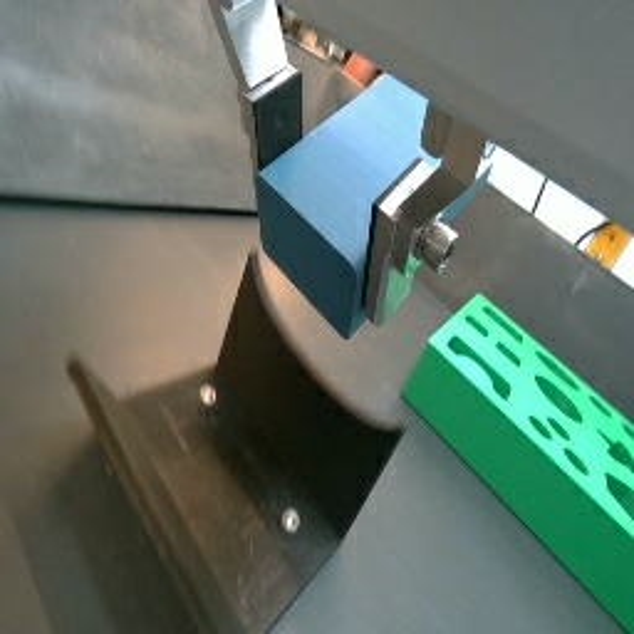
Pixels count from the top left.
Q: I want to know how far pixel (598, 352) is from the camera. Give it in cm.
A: 49.3
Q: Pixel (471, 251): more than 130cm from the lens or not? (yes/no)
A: No
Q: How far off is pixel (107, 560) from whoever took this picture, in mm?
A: 164
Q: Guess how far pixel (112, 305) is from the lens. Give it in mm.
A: 267
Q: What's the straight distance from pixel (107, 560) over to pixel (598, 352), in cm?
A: 56.5
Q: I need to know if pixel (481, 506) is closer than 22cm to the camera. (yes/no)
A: No
